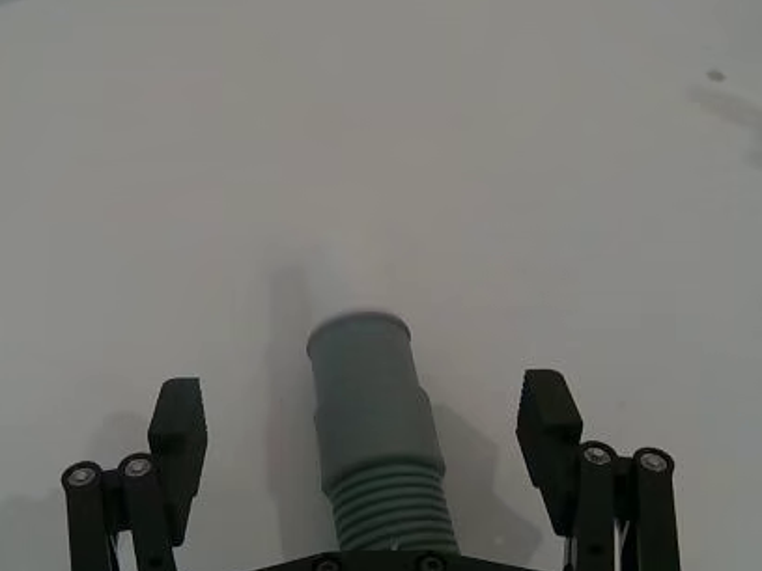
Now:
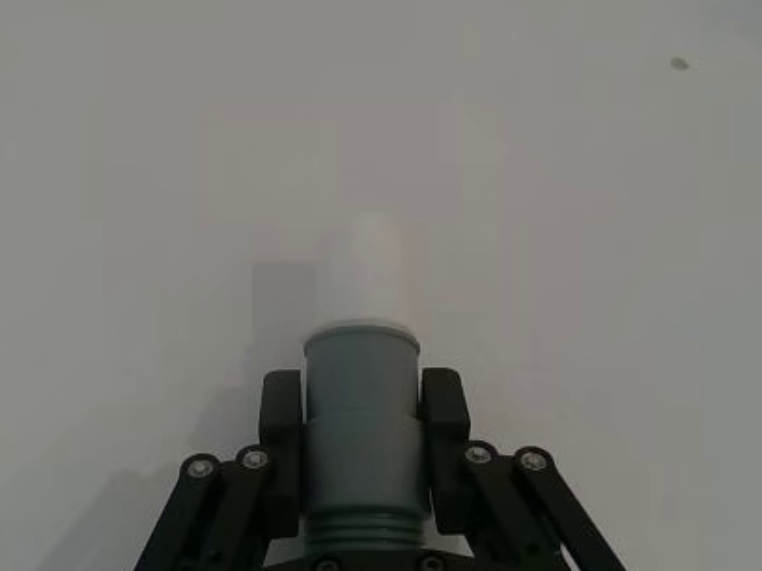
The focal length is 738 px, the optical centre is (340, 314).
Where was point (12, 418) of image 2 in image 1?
[110, 416]
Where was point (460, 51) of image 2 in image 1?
[503, 75]
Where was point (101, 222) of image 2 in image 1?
[182, 242]
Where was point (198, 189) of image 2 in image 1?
[268, 209]
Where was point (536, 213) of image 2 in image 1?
[584, 217]
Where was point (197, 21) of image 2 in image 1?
[258, 62]
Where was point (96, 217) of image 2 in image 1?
[176, 237]
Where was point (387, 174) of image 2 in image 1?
[441, 188]
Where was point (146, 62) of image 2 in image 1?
[214, 100]
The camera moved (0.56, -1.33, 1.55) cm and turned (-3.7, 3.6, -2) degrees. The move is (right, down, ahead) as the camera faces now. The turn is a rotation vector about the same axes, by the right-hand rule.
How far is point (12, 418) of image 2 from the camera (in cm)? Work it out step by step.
In image 1: (110, 416)
Lens distortion: small
Corrected for the turn = (110, 416) rotated by (3.7, -3.6, 2) degrees = (57, 360)
Disparity in y = 360 − 418 = -58 px
Pixels from centre = 360 − 314 = 46 px
Depth = (focal length × move down − pixels from centre × move ahead) ÷ disparity = (738 × (-1.33) − 46 × 1.55) ÷ (-58) = (-981.54 − 71.3) ÷ (-58) = -1052.84 ÷ (-58) = 18.2 cm
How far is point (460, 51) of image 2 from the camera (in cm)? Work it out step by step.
In image 1: (503, 75)
Lens distortion: small
Corrected for the turn = (503, 75) rotated by (3.7, -3.6, 2) degrees = (467, 30)
Disparity in y = 30 − 51 = -21 px
Pixels from centre = 30 − 314 = -284 px
Depth = (focal length × move down − pixels from centre × move ahead) ÷ disparity = (738 × (-1.33) − (-284) × 1.55) ÷ (-21) = (-981.54 − (-440.2)) ÷ (-21) = -541.34 ÷ (-21) = 25.8 cm
